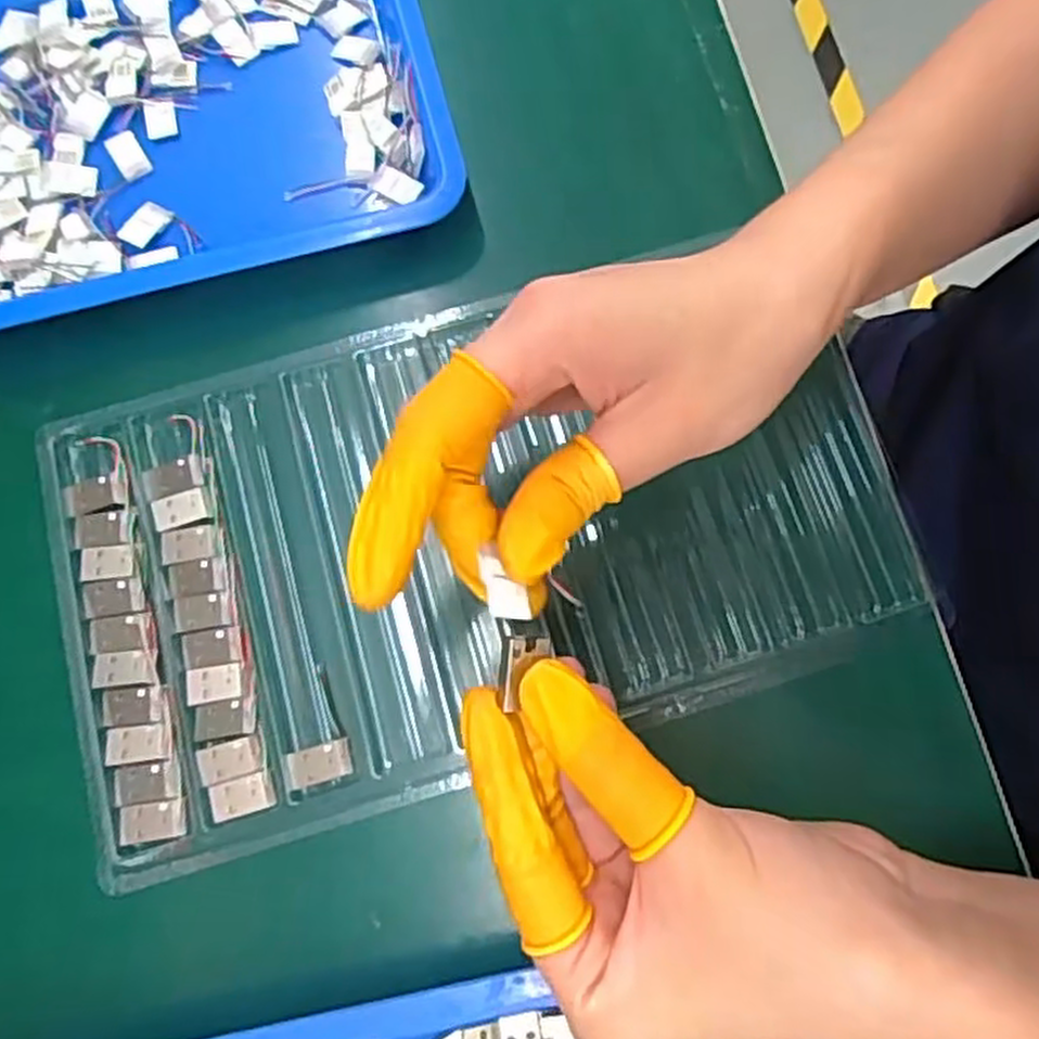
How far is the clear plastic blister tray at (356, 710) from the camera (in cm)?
30.6
